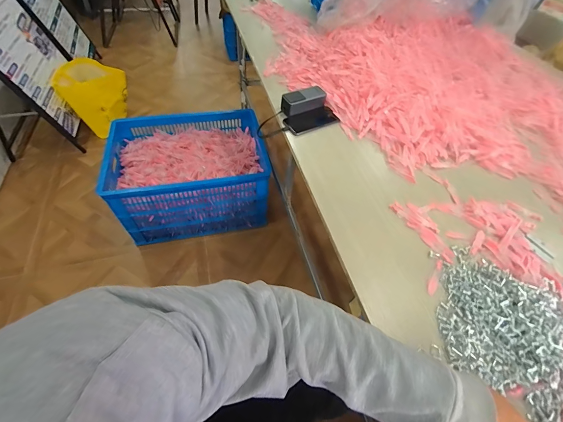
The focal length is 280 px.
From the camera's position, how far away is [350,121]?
2.646ft

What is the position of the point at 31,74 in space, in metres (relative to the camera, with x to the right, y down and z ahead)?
(-1.375, -0.753, 1.482)

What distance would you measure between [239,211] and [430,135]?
885mm

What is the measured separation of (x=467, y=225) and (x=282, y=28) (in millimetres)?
1117

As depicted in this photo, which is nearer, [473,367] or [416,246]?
[473,367]

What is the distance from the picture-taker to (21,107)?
171.9 centimetres

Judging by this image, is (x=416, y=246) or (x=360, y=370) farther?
(x=416, y=246)

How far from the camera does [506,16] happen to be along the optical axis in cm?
119.7

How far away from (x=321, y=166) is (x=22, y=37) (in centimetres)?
197.7

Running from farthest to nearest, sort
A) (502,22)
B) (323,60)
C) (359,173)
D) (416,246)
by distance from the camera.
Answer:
(502,22)
(323,60)
(359,173)
(416,246)

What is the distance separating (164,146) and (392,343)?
1328 mm

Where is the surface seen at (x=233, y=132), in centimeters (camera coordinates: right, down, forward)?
(-26.4, -43.2, 150.7)

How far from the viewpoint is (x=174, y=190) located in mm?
1129

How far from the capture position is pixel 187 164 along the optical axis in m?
1.299

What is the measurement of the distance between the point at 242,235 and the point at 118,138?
0.765 m

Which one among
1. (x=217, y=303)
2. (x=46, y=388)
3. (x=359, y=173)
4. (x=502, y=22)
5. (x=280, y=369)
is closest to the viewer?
(x=46, y=388)

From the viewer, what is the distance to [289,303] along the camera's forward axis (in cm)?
38.3

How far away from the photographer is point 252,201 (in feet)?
4.327

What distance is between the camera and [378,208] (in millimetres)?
637

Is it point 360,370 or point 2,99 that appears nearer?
point 360,370

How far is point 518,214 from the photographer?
0.639 meters

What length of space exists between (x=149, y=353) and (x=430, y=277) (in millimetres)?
503

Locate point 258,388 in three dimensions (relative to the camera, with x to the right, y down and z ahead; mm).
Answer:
(-29, 220, 350)
